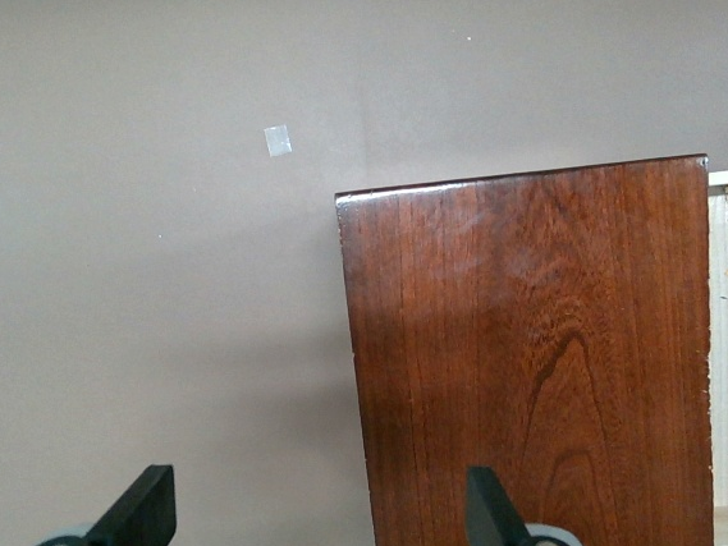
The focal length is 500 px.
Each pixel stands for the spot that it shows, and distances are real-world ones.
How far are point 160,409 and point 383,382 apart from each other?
33.4cm

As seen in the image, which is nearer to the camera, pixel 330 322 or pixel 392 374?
pixel 392 374

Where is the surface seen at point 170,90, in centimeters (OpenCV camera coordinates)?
(-20.6, -19.5, 52.7)

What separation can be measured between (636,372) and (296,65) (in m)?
0.43

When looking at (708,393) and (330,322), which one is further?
(330,322)

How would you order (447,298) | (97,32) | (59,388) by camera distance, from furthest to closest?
(59,388) → (97,32) → (447,298)

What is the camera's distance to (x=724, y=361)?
17.76 inches

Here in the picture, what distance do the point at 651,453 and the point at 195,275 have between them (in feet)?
1.51

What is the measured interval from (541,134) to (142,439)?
0.57 metres

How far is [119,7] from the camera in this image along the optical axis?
51.7cm

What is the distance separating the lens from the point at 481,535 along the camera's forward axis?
12.9 cm

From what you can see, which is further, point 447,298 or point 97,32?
point 97,32

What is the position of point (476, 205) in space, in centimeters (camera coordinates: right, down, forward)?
(7.7, -4.6, 34.2)

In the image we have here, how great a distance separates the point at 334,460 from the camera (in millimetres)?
572

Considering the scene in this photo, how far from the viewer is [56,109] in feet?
1.72

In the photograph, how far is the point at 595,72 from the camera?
0.54 metres

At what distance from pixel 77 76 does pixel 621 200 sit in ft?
1.76

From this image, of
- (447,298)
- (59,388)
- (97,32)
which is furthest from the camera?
(59,388)

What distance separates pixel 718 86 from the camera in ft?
1.79

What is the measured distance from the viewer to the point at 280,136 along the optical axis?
0.54 metres

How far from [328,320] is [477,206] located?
0.865 ft

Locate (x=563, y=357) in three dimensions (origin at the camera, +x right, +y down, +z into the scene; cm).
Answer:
(14.2, 6.0, 35.3)

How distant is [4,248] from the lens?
53.7cm
